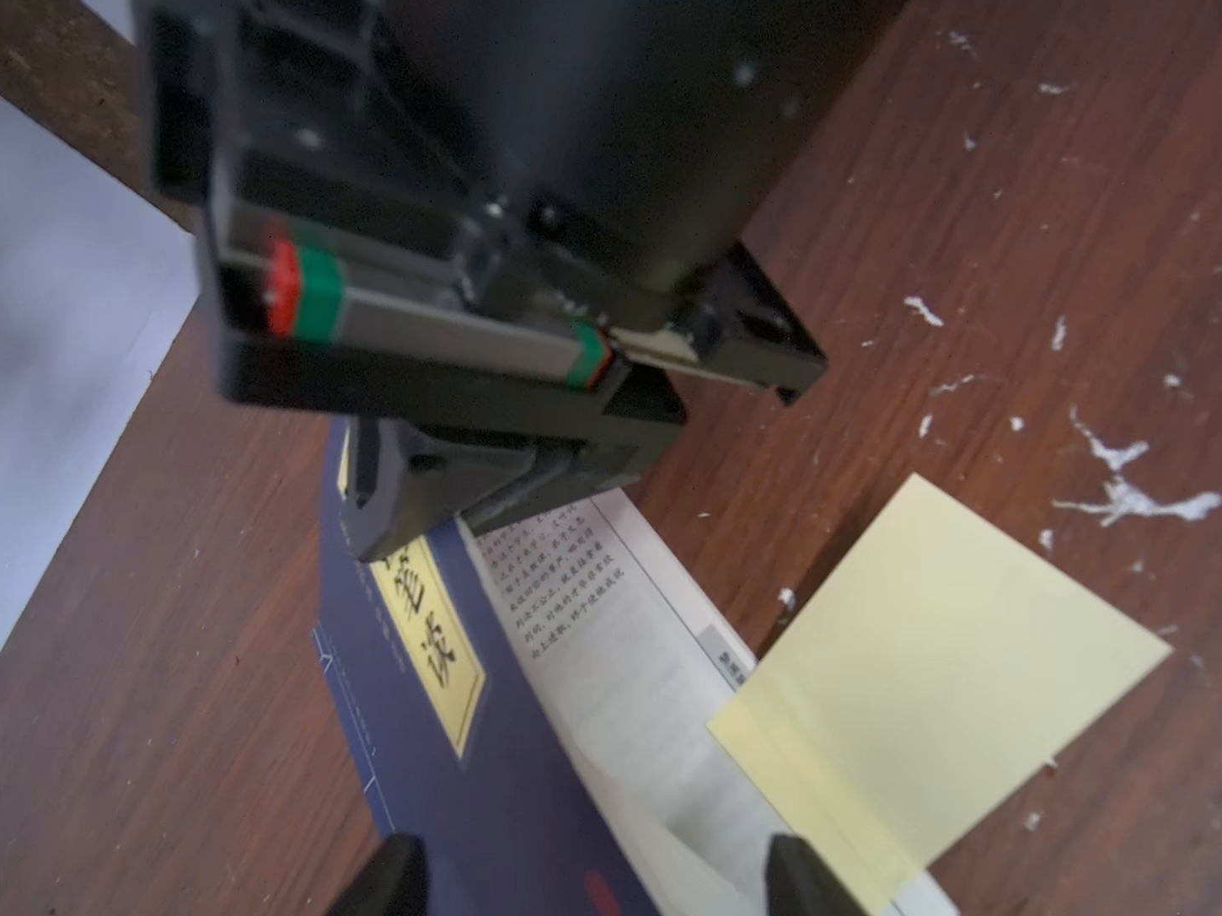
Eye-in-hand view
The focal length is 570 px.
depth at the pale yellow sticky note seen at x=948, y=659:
12.8 cm
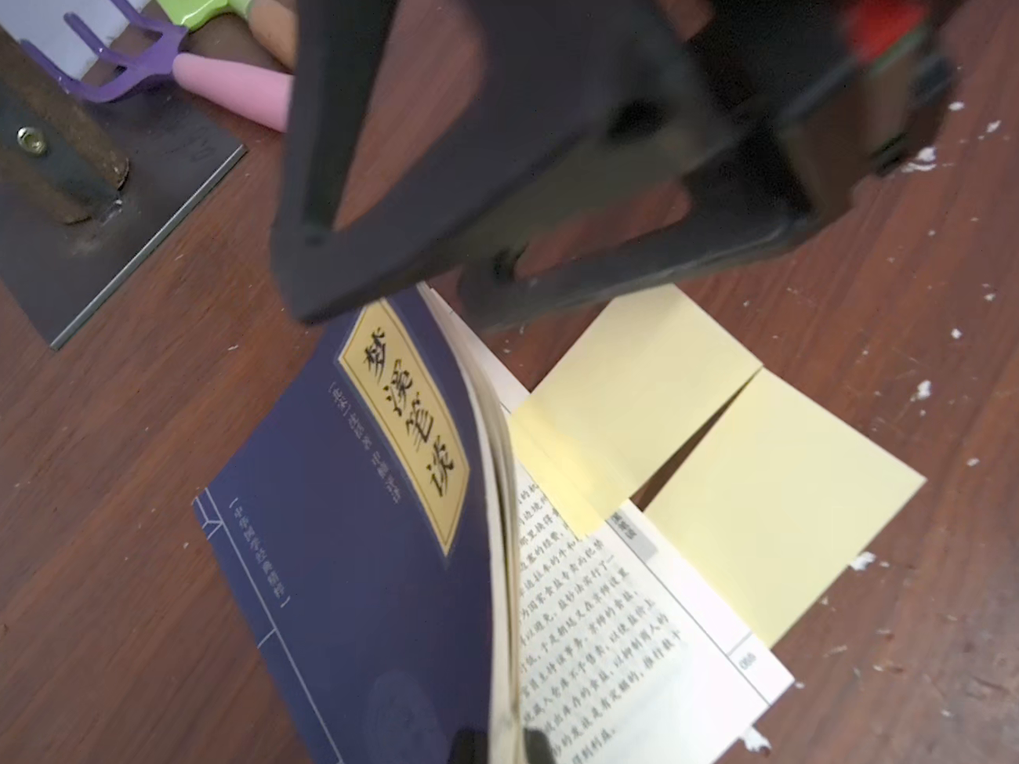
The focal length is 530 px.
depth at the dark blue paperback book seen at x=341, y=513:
20.0 cm
